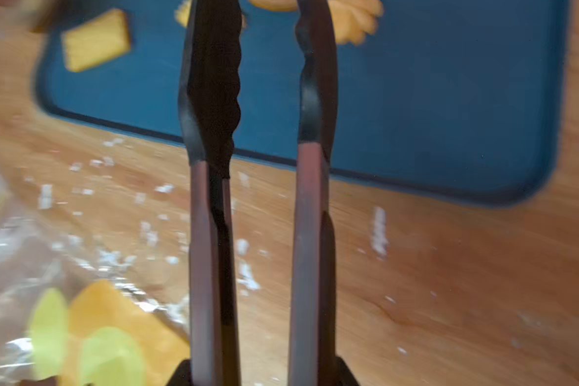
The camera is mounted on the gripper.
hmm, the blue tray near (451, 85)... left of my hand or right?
Right.
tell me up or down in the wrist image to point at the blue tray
Up.
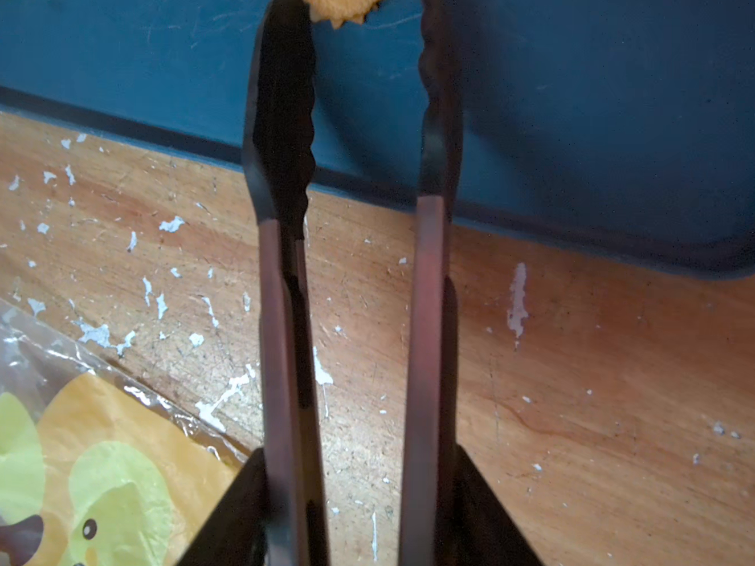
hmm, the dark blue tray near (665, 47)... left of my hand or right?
Right.
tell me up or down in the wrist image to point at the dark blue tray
Up.
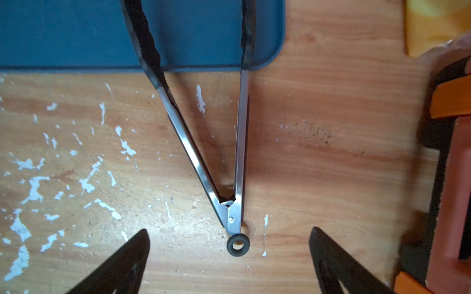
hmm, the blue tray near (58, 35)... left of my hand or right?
Left.
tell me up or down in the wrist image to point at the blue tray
Up.
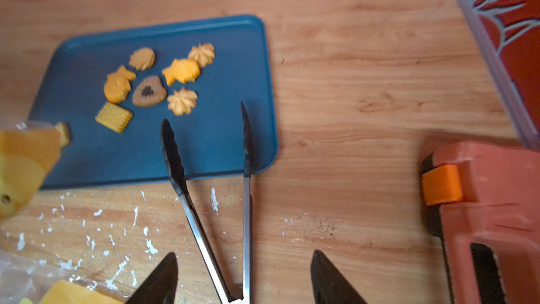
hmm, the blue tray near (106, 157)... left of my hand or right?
Left.
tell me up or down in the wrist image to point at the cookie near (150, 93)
Up.
